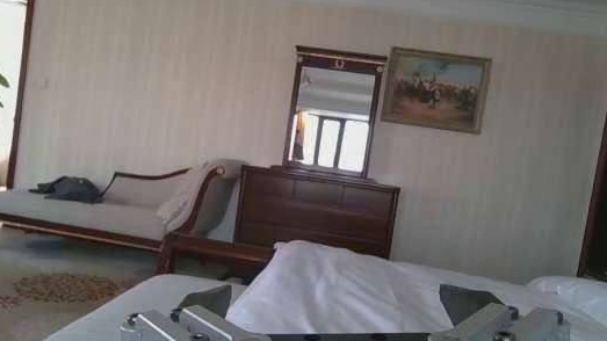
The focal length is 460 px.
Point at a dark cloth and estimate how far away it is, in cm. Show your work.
Location: (66, 188)
Edges: (38, 185), (99, 191)
Apparent size = sqrt((99 - 38)^2 + (191 - 185)^2) = 61 px
Real size ≈ 46.9 cm
Depth = focal length * real size / apparent size = 460 * 46.9 / 61 = 353.7 cm
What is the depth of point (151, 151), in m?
3.764
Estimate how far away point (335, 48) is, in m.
3.654
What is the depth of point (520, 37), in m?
3.560
